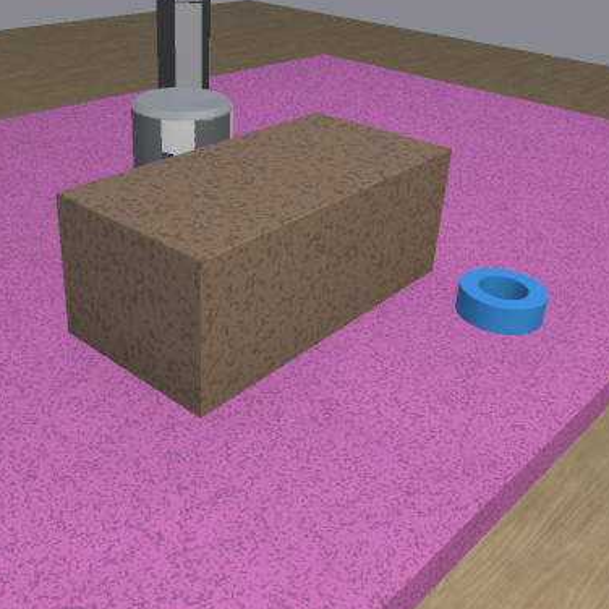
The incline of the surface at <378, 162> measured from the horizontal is 0°.
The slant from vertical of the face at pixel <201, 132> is 0°.
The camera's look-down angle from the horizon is 30°.
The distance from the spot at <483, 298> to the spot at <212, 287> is 0.20 m.
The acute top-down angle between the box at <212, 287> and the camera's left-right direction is 51°.
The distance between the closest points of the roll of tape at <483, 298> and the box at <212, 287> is 0.03 m.
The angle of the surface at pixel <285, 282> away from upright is 0°.
